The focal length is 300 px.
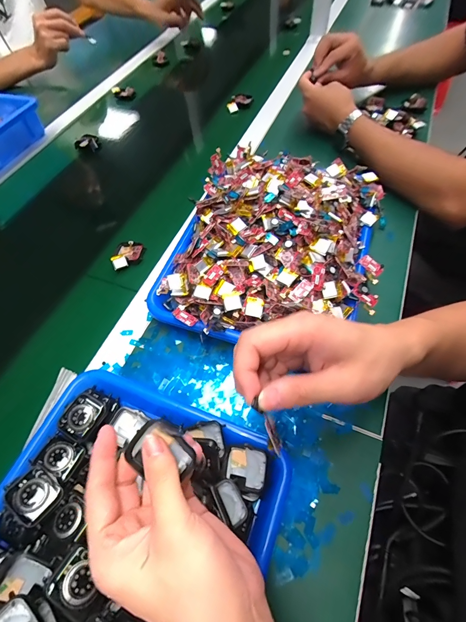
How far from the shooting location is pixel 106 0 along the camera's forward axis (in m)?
0.84

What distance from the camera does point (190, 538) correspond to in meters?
0.17

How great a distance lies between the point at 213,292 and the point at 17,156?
56.0 centimetres

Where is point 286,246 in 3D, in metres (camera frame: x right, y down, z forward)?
(0.063, -0.076, 0.359)

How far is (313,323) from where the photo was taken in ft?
0.67

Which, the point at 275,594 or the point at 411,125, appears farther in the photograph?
the point at 411,125

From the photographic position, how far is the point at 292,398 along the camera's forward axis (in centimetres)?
20.5

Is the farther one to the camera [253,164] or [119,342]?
[253,164]

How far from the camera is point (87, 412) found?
30.9cm

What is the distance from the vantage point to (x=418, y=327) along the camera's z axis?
0.26 m

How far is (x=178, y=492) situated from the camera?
190 millimetres

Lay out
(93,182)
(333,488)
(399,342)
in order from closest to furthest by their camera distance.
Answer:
(399,342), (333,488), (93,182)

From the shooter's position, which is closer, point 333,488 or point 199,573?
point 199,573

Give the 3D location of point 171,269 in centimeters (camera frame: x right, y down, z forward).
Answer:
(-8.0, -5.4, 39.9)

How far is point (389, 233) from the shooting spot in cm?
45.4

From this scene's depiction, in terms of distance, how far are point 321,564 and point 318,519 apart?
0.106ft

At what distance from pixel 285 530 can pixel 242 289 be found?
0.24 metres

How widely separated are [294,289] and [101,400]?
23.9 cm

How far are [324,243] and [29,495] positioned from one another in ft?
1.25

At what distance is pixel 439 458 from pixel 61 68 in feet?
5.04

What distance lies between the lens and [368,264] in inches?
15.11

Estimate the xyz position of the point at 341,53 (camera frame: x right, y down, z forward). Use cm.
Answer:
(20.3, -48.2, 57.0)

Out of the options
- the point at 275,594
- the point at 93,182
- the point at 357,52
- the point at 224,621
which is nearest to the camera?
the point at 224,621
